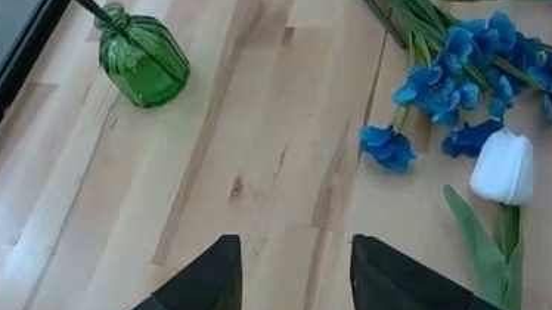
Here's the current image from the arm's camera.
1. I'm trying to figure out which is smaller in real life, the green vase near 146,65 or the white bud near 504,173. Which is it?
The white bud.
2. When the long leaf near 487,257 is moved to the green vase near 146,65, does it go right or left in the photo?
Left.
3. how far and which way, in camera directions (left/right, up/down, forward/back), is the white bud near 504,173 from the long leaf near 487,257?
Right: 1.3cm, up: 4.6cm, forward: 0.7cm.
4. Does the long leaf near 487,257 lie closer to the camera than the green vase near 146,65, or farther from it?
Closer.
5. If the robot picked up the green vase near 146,65 and carried it over to the white bud near 504,173, would it move up or down in the image?
Down.
